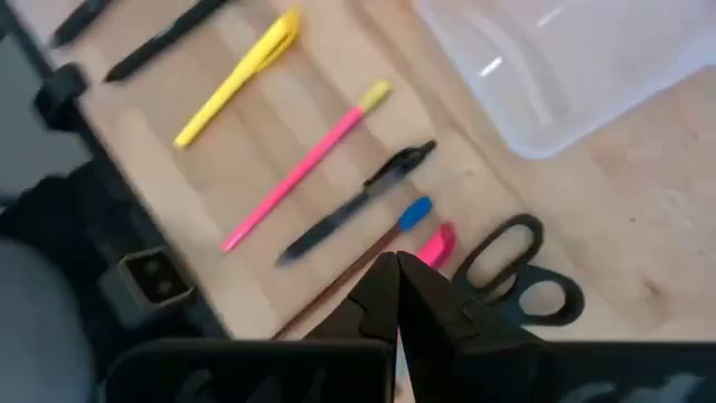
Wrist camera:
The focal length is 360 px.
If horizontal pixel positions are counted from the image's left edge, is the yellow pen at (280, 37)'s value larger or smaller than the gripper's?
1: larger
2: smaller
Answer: 2
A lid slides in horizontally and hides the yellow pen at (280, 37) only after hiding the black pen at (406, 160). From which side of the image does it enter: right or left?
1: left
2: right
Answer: 2
